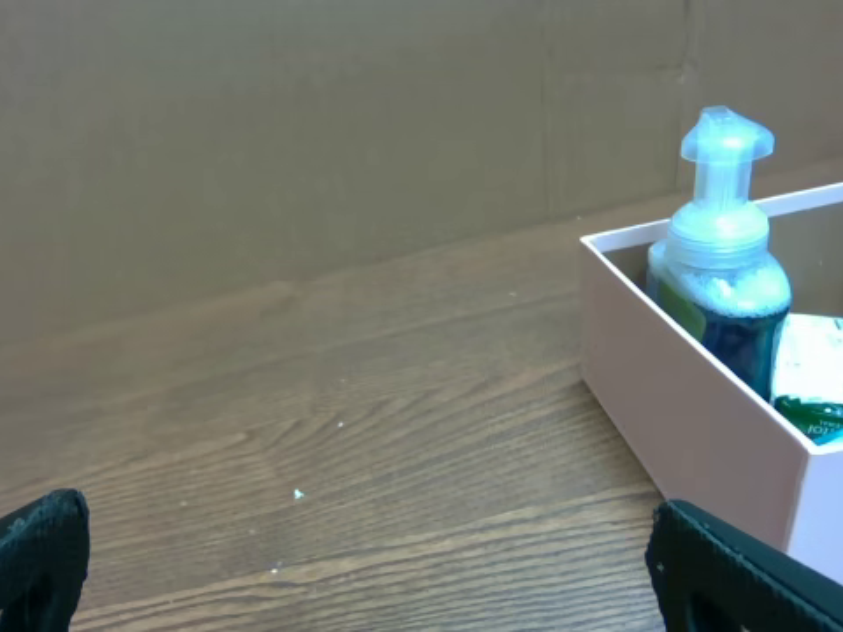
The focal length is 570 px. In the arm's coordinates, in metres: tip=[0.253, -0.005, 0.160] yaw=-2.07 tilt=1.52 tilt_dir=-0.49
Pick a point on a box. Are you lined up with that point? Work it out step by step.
Box: at (835, 501)
Going straight down, the gripper lands: below the image
Error right in the image ≈ 0.138 m
Error up in the image ≈ 0.068 m
Image right, in the arm's axes = (cos(yaw), sin(yaw)) = (cos(-2.07), sin(-2.07)) = (-0.479, -0.878)
Image up, in the arm's axes = (-sin(yaw), cos(yaw)) = (0.878, -0.479)
Move = error right × image right + error up × image up = 0.138 × (-0.479, -0.878) + 0.068 × (0.878, -0.479) = (-0.006, -0.154) m
Target = tip + move = (0.253, -0.005) + (-0.006, -0.154) = (0.247, -0.159) m
Distance to move = √((-0.006)² + (-0.154)²) = 0.154 m
Lined up (within 0.02 m)? 0.154 ≥ 0.02, so no
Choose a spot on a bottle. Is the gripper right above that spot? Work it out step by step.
Bottle: at (717, 283)
Going straight down, the gripper lands: below the image
Error right in the image ≈ 0.150 m
Error up in the image ≈ 0.173 m
Image right, in the arm's axes = (cos(yaw), sin(yaw)) = (cos(-2.07), sin(-2.07)) = (-0.479, -0.878)
Image up, in the arm's axes = (-sin(yaw), cos(yaw)) = (0.878, -0.479)
Move = error right × image right + error up × image up = 0.150 × (-0.479, -0.878) + 0.173 × (0.878, -0.479) = (0.080, -0.215) m
Target = tip + move = (0.253, -0.005) + (0.080, -0.215) = (0.333, -0.220) m
Distance to move = √(0.080² + (-0.215)²) = 0.229 m
Lined up (within 0.02 m)? 0.229 ≥ 0.02, so no
